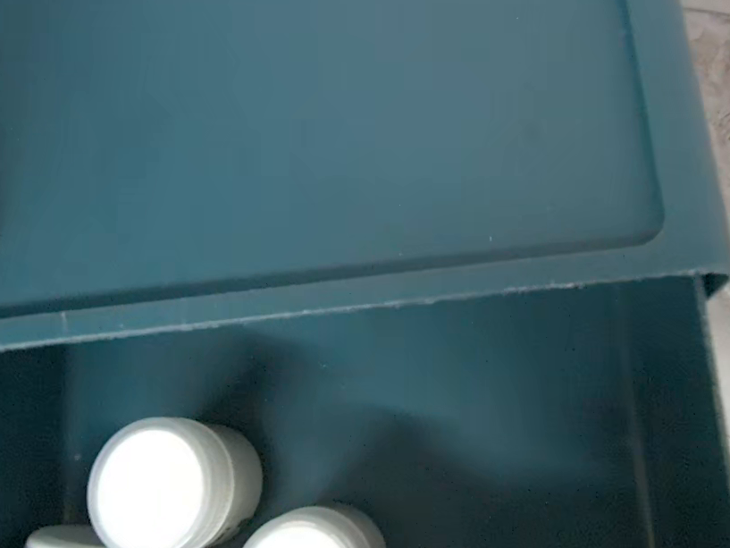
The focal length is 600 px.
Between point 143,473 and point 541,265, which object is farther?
point 143,473

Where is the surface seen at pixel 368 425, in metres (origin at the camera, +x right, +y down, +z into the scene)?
(0.002, 0.043, 0.180)

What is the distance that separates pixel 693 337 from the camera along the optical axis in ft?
0.39

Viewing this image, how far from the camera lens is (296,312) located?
0.12 m

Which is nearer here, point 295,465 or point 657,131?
point 657,131

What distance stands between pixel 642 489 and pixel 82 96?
0.17m

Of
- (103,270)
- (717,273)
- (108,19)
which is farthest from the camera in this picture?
(108,19)

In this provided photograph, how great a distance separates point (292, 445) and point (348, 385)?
0.02 m

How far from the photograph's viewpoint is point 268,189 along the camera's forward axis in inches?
5.31

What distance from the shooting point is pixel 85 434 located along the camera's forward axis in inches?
7.63

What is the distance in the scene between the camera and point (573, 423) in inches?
6.60

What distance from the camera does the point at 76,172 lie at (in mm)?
146

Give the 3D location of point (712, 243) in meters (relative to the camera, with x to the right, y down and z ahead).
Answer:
(0.066, -0.005, 0.107)

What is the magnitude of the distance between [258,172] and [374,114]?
0.03 metres

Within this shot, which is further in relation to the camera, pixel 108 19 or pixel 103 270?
pixel 108 19

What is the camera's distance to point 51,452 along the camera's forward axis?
18.7 cm

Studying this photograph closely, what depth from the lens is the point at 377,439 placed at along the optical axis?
17.8 cm

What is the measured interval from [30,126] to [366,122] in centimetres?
7.7

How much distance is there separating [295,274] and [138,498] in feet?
0.24

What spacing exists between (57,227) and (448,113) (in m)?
0.09

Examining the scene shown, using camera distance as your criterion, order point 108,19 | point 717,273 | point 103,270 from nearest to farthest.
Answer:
point 717,273
point 103,270
point 108,19

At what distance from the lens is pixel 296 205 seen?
132mm

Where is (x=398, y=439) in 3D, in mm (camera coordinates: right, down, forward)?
(11, 47, 177)
